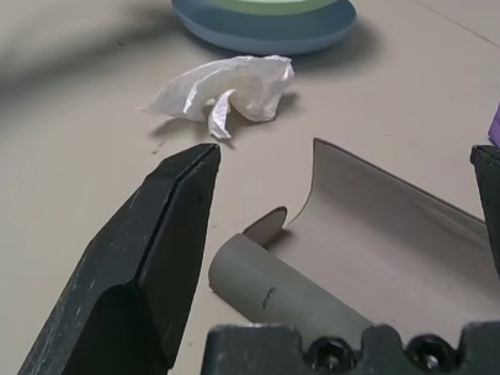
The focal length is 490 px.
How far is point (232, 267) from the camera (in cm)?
22.3
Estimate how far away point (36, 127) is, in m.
0.32
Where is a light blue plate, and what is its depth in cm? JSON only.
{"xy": [319, 28], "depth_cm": 46.6}
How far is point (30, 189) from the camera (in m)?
0.27
